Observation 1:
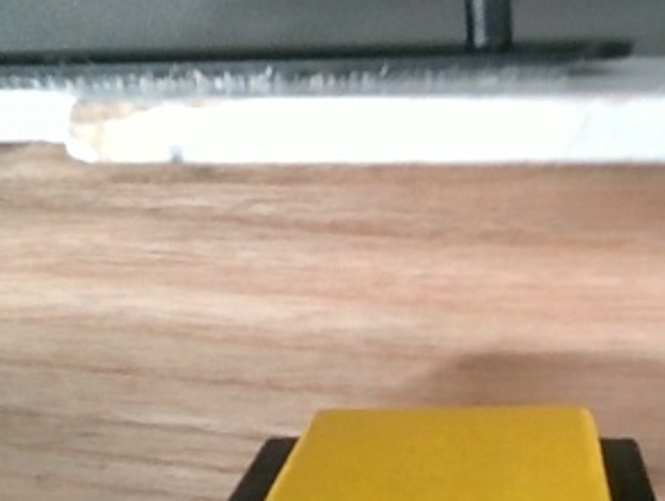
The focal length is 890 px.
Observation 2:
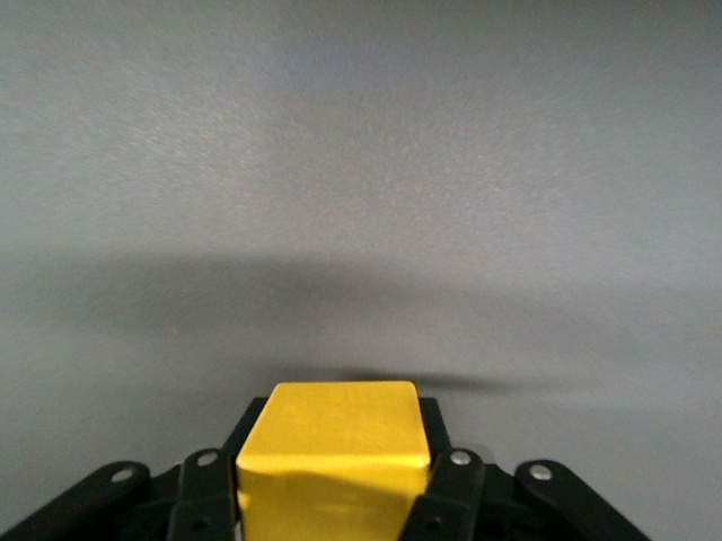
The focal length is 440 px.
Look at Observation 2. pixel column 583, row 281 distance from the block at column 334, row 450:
12.7 cm.
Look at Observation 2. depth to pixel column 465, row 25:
16.6 cm.
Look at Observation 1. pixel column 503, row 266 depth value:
18.0 cm.
